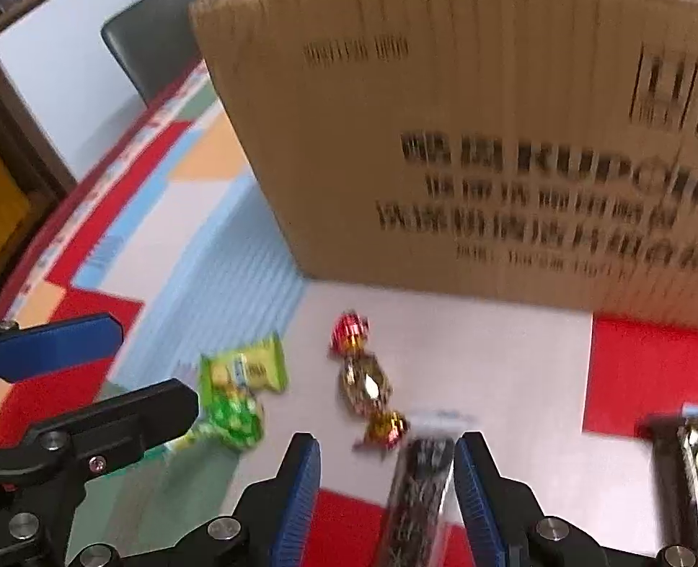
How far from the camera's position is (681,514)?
0.11m

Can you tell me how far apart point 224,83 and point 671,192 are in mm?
152

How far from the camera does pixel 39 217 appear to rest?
0.90 m

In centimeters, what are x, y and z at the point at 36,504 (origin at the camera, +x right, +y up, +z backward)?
(-7.0, -4.5, -7.0)

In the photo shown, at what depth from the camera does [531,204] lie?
0.465ft

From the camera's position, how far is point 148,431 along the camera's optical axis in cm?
11.2

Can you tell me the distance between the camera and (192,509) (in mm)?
172

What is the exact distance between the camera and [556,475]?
14.6 cm

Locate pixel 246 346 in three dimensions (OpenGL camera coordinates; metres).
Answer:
(-0.049, -0.029, -0.206)

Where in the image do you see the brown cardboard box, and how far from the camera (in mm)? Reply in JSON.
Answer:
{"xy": [532, 132], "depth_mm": 119}

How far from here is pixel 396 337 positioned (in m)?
0.20

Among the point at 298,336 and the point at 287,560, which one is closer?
the point at 287,560

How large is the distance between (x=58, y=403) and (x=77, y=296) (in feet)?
0.28

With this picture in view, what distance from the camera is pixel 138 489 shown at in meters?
0.18

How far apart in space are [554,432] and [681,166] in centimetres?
11.2

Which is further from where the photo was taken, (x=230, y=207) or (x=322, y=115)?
(x=230, y=207)

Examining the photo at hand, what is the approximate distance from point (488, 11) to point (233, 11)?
0.243 ft

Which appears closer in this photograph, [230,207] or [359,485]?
[359,485]
